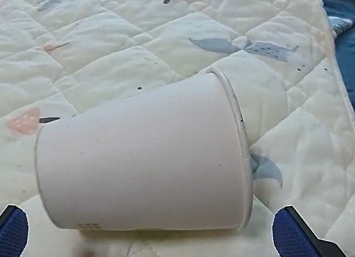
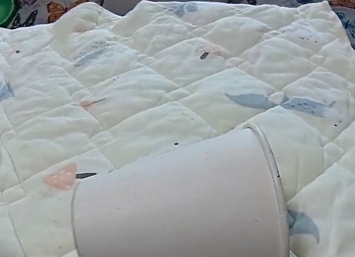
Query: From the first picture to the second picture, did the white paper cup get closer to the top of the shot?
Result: no
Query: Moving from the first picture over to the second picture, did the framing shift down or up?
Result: up
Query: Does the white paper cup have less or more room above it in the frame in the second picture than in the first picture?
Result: more
